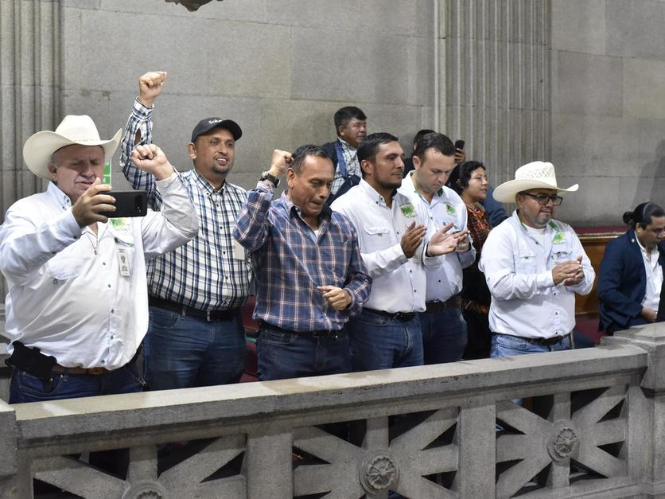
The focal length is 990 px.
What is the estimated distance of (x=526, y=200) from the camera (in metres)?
6.31

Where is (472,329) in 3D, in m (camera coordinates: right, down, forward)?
(1.03, 0.59, 7.25)

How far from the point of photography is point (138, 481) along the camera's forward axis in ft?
13.5

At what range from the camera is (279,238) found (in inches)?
201

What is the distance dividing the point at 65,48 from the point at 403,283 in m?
4.10

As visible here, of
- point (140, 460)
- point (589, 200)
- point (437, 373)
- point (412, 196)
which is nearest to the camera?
point (140, 460)

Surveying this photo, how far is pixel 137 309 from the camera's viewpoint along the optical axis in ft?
15.2

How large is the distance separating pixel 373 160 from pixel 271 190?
109cm

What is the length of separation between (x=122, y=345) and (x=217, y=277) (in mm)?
912

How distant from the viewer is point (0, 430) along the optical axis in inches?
145

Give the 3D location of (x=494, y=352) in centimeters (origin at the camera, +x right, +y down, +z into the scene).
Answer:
(101, 64, 617)

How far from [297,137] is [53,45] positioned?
2.43 m

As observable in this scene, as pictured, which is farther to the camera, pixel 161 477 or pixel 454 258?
pixel 454 258

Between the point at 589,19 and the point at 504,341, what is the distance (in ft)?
21.7

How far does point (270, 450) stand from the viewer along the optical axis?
4.41 metres

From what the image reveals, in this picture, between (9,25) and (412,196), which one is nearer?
(412,196)

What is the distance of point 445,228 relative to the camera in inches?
226

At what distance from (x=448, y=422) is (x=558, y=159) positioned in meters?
7.02

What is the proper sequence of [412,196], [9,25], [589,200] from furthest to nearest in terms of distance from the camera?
[589,200] > [9,25] > [412,196]

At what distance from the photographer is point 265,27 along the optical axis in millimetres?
9324

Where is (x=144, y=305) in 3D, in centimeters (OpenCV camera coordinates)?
(-88, 26, 466)

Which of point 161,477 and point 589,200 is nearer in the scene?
point 161,477

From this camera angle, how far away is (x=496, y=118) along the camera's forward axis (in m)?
10.5
